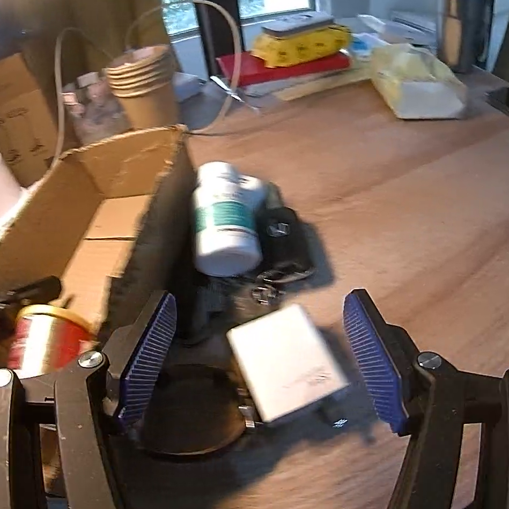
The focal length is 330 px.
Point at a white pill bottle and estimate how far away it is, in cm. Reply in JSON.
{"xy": [227, 240], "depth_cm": 20.1}
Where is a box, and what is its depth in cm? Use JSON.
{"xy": [104, 223], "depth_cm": 28.8}
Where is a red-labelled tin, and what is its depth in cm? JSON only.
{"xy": [51, 337], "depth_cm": 14.7}
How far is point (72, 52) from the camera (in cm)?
38.9
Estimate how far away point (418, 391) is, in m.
0.067
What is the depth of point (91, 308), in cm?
22.1
